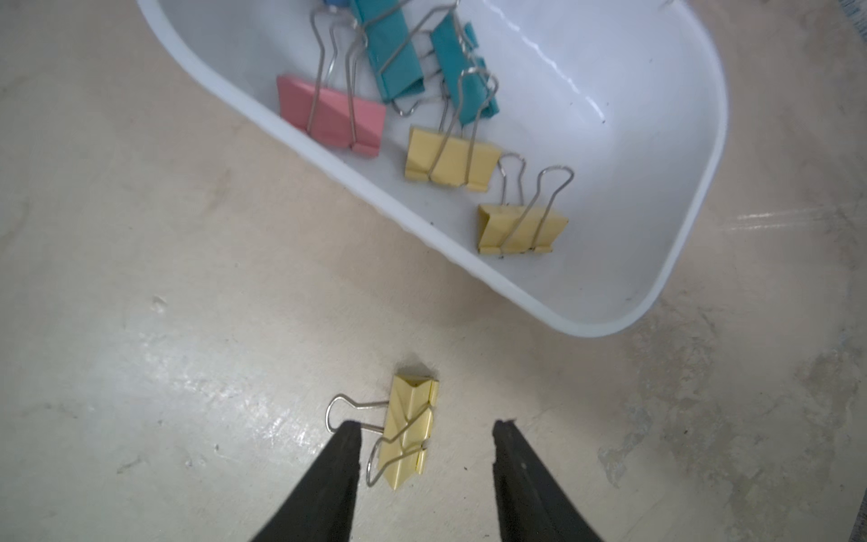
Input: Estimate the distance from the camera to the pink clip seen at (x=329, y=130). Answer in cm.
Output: Around 16 cm
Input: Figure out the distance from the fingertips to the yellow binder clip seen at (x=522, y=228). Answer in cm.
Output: Around 13 cm
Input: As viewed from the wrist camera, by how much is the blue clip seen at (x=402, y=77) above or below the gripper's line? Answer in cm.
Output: Up 10 cm
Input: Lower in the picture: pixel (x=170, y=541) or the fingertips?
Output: Pixel (x=170, y=541)
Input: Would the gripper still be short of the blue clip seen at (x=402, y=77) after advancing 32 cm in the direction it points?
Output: No
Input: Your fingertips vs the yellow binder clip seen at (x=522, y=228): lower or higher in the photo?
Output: Lower
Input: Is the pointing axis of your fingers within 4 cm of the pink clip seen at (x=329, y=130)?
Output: No
